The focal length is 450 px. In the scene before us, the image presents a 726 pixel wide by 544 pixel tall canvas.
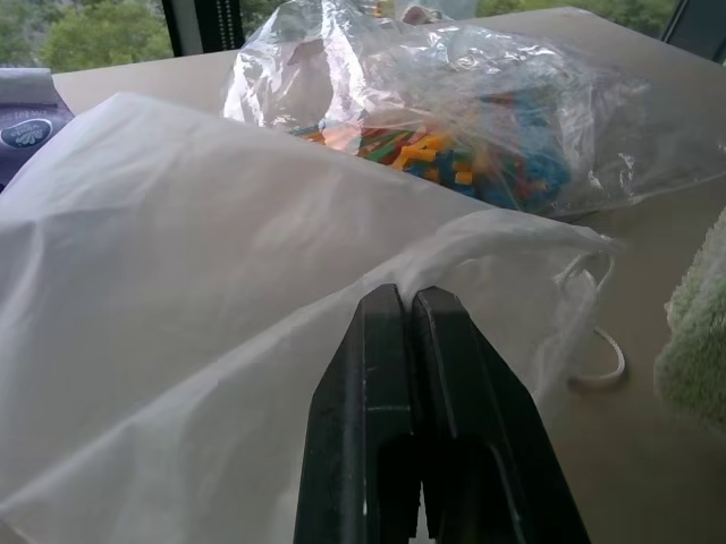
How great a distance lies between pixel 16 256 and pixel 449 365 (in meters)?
0.151

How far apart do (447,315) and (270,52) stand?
0.271 meters

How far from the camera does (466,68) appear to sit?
33.5 cm

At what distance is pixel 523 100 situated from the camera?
1.057 feet

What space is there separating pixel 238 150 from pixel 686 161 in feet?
1.052

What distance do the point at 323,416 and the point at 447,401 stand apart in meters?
0.017

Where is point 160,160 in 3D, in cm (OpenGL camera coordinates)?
(-7.6, 4.3, -16.7)

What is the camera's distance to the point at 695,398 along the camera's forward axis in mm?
135

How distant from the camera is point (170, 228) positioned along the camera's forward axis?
0.496ft

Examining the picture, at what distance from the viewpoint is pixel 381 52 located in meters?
0.305

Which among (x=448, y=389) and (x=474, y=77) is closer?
(x=448, y=389)

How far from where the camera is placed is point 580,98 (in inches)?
13.07

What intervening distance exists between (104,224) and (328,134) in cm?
15.1

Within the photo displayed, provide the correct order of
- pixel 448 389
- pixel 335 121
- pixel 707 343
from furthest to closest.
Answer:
pixel 335 121, pixel 707 343, pixel 448 389

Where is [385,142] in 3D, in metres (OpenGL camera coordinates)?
(0.013, 0.078, -0.263)

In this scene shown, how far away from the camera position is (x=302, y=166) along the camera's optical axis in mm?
159

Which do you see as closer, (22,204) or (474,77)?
(22,204)

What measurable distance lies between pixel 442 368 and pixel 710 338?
0.105 m

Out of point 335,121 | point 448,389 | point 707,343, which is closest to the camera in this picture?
point 448,389

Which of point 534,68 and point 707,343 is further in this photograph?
point 534,68

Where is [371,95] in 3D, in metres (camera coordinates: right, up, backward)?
(0.005, 0.108, -0.268)

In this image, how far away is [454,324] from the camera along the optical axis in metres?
0.073

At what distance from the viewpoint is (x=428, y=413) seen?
0.064 m
